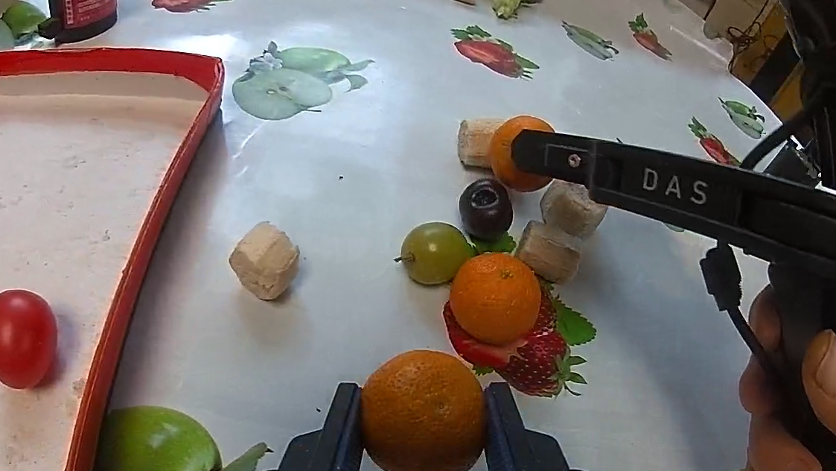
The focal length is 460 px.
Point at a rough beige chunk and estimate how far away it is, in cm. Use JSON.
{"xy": [264, 258], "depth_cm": 15.6}
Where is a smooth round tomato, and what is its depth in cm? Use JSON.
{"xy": [33, 315], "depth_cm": 11.3}
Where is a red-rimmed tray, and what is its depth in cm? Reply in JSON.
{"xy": [41, 171], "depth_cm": 16.8}
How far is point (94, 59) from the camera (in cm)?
19.2
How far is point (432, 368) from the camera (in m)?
0.11
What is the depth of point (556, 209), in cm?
22.0
